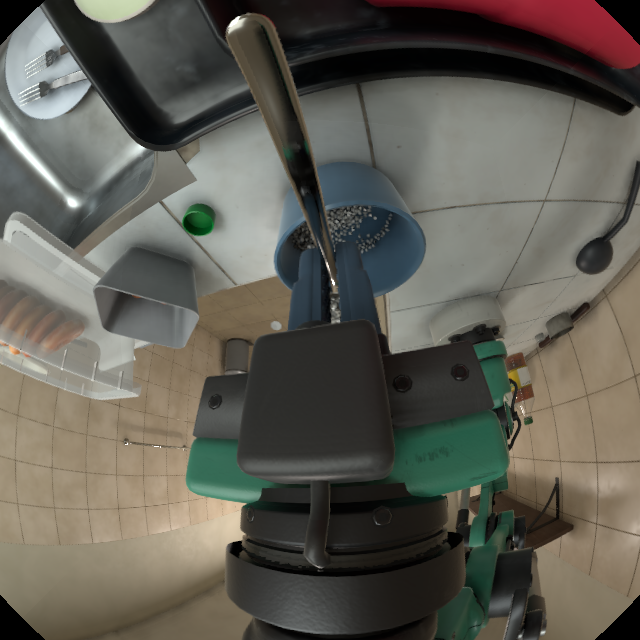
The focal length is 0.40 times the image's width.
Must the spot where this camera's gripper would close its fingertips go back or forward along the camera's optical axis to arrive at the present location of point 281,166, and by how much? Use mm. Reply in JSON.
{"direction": "forward", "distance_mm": 45}

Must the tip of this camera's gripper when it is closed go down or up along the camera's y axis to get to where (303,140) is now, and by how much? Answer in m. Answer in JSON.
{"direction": "up", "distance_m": 0.025}

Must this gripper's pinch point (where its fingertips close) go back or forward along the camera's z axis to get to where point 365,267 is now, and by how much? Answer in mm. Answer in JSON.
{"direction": "forward", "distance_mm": 114}

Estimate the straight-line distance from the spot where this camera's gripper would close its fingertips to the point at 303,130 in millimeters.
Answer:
69

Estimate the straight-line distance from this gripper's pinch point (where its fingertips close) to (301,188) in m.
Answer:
0.048

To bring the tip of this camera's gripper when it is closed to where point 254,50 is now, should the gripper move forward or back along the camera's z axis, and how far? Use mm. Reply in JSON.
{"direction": "back", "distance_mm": 87}

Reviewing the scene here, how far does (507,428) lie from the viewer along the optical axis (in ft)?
0.945

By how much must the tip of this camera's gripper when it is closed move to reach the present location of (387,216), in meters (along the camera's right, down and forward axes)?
(0.056, -0.065, 0.091)

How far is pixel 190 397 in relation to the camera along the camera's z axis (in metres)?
1.892

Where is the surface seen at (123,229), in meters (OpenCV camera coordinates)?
(-0.199, -0.092, 0.192)

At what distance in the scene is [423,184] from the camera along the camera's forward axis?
0.187m

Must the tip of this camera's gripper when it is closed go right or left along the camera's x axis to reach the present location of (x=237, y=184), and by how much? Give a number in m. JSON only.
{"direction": "left", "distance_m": 0.072}

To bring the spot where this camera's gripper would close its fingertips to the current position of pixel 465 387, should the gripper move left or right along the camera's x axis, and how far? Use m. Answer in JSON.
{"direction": "right", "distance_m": 0.028}

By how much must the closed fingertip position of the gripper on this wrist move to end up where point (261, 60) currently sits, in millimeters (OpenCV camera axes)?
(-21, -37, -84)

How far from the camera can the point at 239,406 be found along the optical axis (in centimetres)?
6.2

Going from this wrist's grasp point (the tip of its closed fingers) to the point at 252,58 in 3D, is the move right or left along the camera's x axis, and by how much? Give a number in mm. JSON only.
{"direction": "left", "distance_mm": 23}

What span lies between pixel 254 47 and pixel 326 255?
8.5 centimetres

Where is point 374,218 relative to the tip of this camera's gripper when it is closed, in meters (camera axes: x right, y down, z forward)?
(0.043, -0.061, 0.089)
